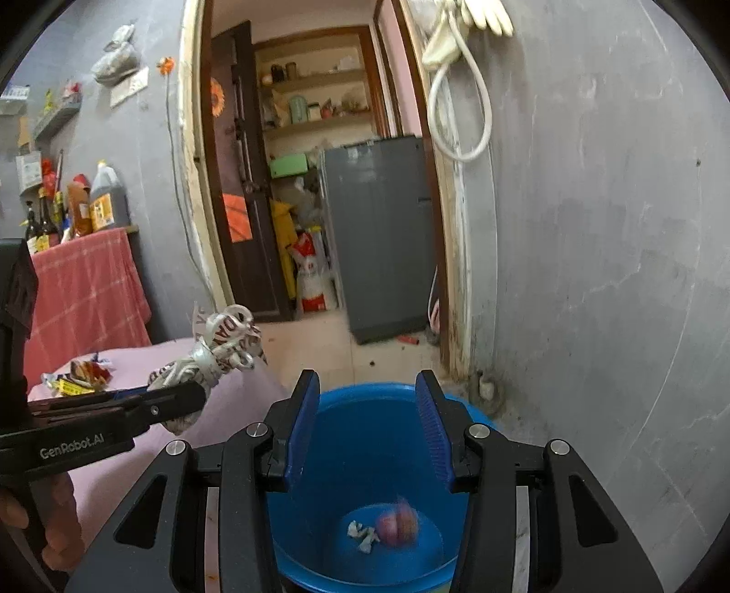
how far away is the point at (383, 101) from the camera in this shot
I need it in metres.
approximately 1.562 m
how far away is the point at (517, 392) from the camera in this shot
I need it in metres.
approximately 0.722 m
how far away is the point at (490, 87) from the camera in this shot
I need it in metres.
approximately 0.511 m
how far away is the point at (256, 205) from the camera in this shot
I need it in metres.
approximately 1.391 m
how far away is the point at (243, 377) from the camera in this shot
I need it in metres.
approximately 0.322 m
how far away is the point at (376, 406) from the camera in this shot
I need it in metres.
approximately 0.346 m
